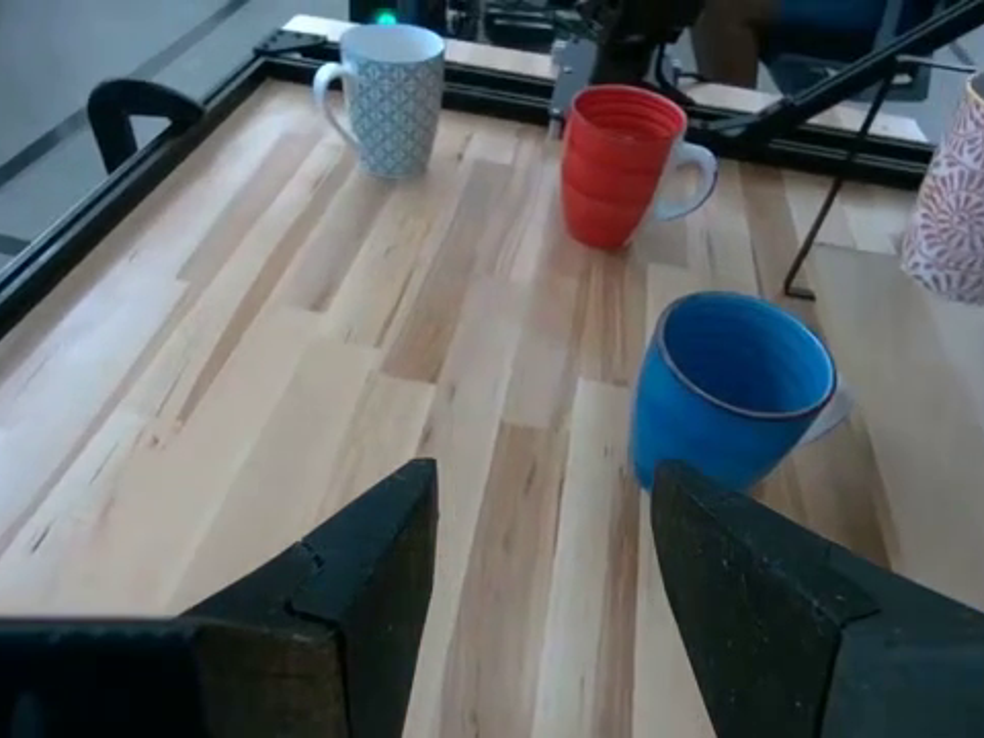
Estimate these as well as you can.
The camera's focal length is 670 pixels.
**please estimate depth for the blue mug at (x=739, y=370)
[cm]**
Estimated at 36.8 centimetres.

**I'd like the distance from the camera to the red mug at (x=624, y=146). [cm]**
46.2 centimetres or so.

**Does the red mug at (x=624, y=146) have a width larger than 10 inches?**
no

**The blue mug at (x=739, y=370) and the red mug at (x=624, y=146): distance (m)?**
~0.188 metres

